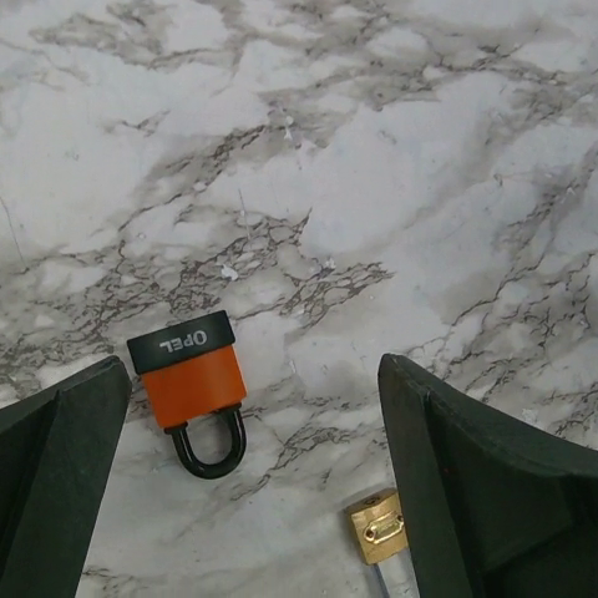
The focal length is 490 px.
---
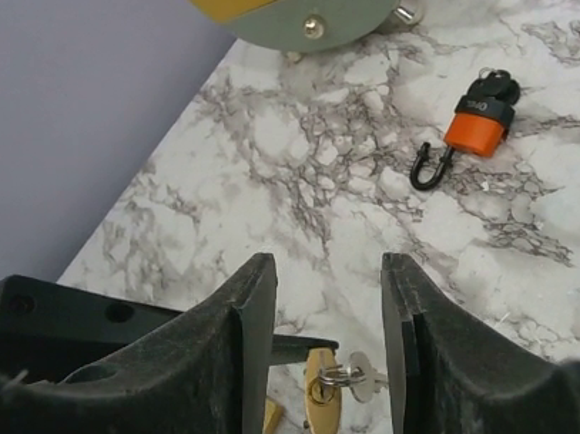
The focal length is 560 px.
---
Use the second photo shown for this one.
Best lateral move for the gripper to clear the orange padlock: left.
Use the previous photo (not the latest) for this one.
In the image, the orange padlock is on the left.
